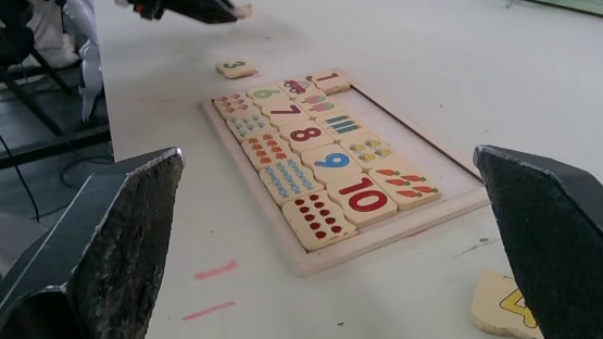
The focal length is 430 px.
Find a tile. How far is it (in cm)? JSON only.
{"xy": [315, 217], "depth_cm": 22.3}
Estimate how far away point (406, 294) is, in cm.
18.4
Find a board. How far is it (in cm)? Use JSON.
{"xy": [451, 174], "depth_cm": 25.1}
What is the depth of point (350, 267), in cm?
19.9
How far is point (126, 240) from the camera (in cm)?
7.1
